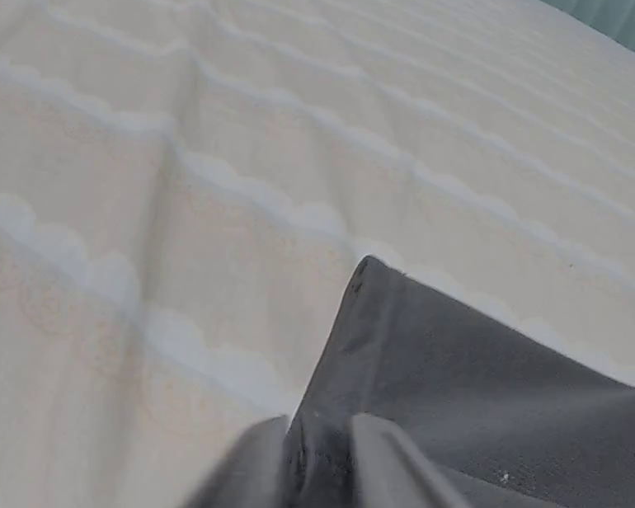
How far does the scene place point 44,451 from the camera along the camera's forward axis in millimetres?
98

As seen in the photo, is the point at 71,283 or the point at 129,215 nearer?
the point at 71,283

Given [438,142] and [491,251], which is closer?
[491,251]

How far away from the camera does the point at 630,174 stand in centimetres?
32.5

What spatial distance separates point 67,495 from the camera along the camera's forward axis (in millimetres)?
94

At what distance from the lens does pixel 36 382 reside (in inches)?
4.28

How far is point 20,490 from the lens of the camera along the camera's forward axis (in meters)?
0.090

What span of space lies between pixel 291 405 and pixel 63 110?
0.578ft

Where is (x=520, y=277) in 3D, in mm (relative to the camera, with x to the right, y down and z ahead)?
(101, 13, 202)

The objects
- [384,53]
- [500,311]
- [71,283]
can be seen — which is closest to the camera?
[71,283]

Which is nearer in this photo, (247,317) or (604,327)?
(247,317)

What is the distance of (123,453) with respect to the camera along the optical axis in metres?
0.106

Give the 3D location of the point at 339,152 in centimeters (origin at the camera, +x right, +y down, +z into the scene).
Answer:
(1.2, -5.4, 22.4)

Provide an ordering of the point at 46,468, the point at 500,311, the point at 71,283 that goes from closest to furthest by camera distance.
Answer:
the point at 46,468 → the point at 71,283 → the point at 500,311

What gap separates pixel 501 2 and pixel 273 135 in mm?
746

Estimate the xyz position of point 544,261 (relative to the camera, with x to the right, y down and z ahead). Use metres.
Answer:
(0.122, 0.006, 0.215)

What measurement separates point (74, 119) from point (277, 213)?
0.112 metres

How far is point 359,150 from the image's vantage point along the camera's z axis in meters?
0.230

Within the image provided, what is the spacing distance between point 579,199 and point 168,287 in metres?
0.269

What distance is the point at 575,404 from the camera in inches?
5.50

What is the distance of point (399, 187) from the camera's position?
0.722ft

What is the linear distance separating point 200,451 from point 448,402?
7.4cm

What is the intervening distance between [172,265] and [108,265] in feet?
0.076
